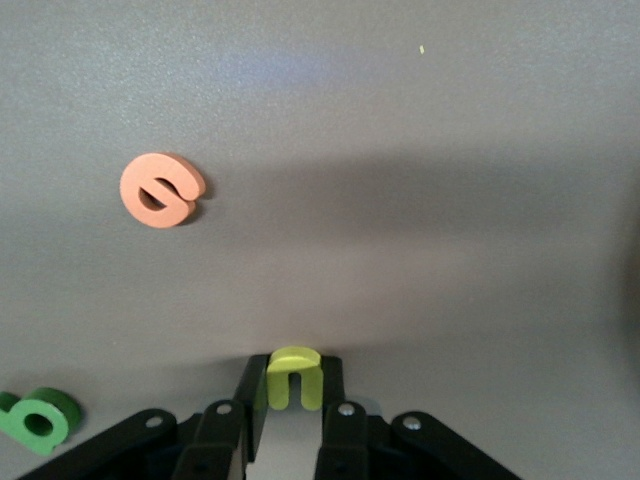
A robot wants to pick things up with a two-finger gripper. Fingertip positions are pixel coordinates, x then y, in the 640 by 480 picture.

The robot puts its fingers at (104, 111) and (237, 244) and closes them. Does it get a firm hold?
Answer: Yes

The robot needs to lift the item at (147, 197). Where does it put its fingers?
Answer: [[138, 121], [189, 250]]

